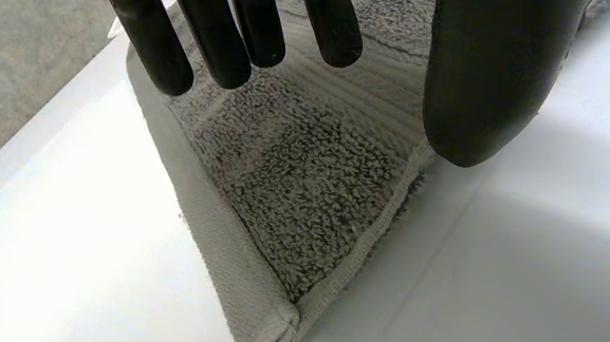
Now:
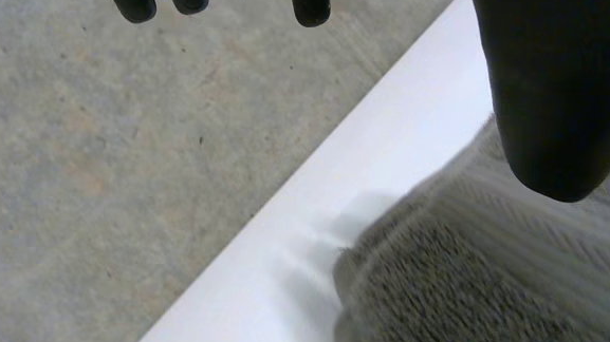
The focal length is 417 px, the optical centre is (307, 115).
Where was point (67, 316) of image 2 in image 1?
out of view
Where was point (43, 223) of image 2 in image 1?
out of view
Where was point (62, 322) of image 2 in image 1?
out of view
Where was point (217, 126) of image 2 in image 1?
out of view
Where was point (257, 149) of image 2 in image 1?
out of view
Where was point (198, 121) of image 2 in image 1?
out of view
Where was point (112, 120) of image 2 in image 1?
out of view
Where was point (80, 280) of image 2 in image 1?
out of view
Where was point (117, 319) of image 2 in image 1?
out of view
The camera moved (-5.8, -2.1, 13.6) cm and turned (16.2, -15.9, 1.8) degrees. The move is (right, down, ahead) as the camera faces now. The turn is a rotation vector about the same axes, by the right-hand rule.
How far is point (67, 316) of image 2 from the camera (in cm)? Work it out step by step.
Same point in image 1: out of view, so can't triangulate
Depth by eye ≈ 39.2 cm
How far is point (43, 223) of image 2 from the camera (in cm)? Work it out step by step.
Same point in image 1: out of view, so can't triangulate
Depth by eye ≈ 38.9 cm
